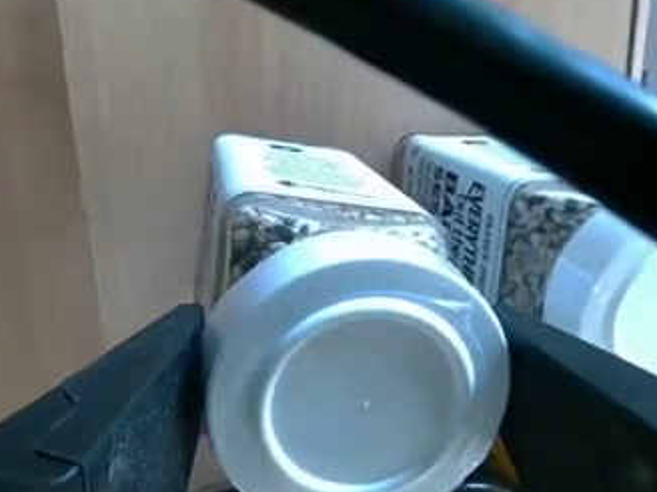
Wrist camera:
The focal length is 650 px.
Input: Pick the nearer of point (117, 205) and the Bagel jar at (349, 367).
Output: the Bagel jar at (349, 367)
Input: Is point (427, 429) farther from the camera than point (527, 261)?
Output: no
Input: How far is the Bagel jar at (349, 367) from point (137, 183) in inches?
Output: ~5.4 in
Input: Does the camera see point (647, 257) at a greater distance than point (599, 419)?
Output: yes
